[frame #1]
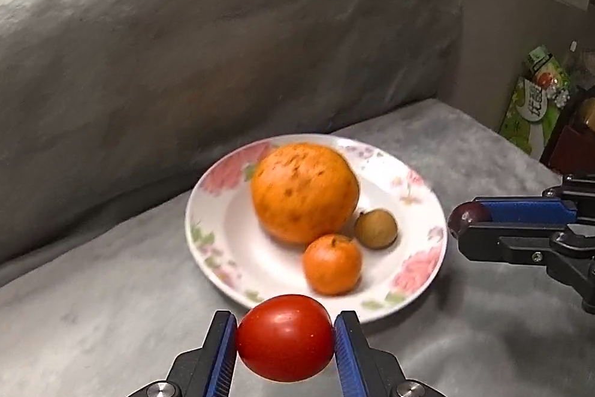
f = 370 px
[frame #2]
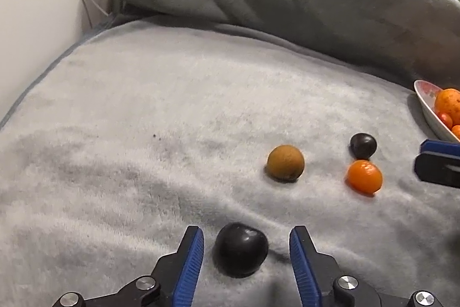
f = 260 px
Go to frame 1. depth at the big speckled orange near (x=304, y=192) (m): 0.224
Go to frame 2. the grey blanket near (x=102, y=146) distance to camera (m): 0.162
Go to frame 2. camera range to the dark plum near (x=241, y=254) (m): 0.121
